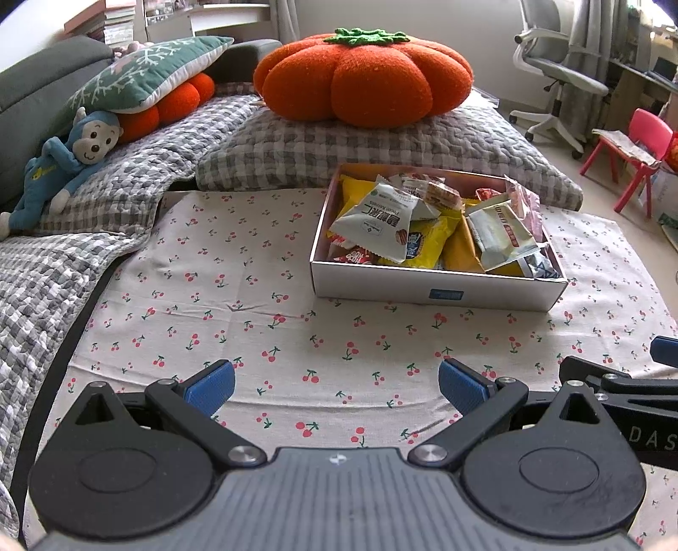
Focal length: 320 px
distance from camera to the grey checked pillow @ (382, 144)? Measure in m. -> 0.42 meters
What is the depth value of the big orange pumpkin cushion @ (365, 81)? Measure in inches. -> 13 inches
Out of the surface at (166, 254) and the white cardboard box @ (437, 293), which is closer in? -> the white cardboard box @ (437, 293)
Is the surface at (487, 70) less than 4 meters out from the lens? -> yes
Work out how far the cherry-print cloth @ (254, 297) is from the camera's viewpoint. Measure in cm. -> 32 centimeters
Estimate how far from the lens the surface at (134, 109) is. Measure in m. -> 0.43 meters
